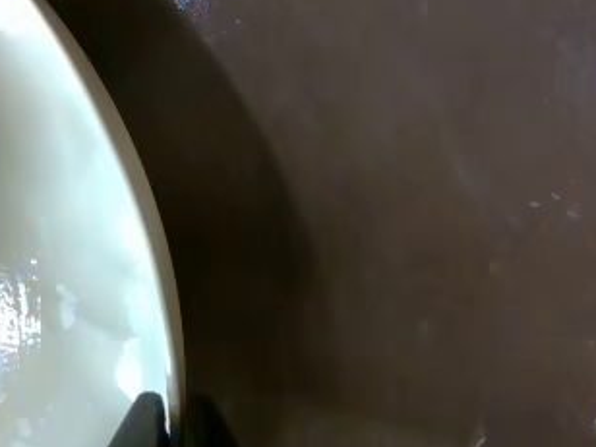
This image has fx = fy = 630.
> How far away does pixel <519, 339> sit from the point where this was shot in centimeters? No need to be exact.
Approximately 10 cm.
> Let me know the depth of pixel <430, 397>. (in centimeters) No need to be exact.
Approximately 10 cm.
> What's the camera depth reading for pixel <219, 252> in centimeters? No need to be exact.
Approximately 11 cm.
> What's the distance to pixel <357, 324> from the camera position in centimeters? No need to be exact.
Approximately 10 cm.
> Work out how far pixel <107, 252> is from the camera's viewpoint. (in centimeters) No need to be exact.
Approximately 10 cm.
